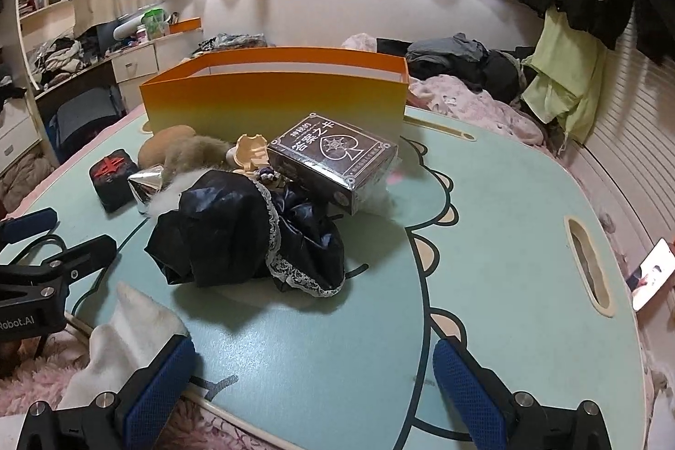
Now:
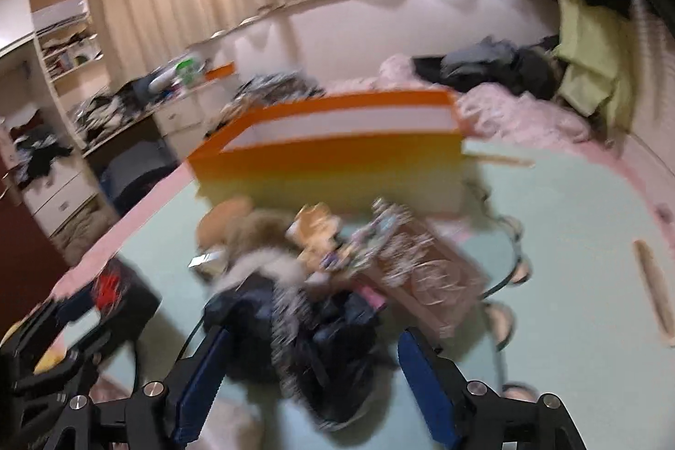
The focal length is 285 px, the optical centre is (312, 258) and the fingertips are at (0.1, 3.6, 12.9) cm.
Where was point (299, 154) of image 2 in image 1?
[248, 86]
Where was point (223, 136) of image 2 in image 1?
[177, 72]
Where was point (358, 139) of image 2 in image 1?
[307, 76]
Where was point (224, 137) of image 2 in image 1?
[177, 72]
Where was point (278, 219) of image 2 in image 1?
[218, 144]
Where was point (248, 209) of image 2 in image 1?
[190, 134]
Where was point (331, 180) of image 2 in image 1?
[274, 115]
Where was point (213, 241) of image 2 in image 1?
[152, 163]
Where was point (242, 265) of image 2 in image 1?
[179, 183]
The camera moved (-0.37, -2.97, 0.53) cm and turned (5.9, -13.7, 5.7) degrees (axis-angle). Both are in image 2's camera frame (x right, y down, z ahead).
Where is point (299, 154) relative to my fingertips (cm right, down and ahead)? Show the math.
Same point in image 1: (248, 86)
Lens distortion: too large to triangulate
Depth by eye ~ 19.4 cm
Right of the camera ~ -0.9 cm
Down from the camera ~ -7.4 cm
From the fingertips = (right, down, depth) - fingertips = (-0.9, -7.4, 19.4) - (0.1, 3.6, 12.9) = (-1.0, -11.0, 6.5) cm
If I closed now, would that point be between the fingertips? no
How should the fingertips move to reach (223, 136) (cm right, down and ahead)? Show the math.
Same point in image 1: (177, 72)
Lens distortion: too large to triangulate
Depth by eye ~ 27.9 cm
Right of the camera ~ -9.7 cm
Down from the camera ~ -13.2 cm
From the fingertips = (right, down, depth) - fingertips = (-9.7, -13.2, 27.9) - (0.1, 3.6, 12.9) = (-9.8, -16.8, 15.0) cm
If I closed now, would that point be between the fingertips? no
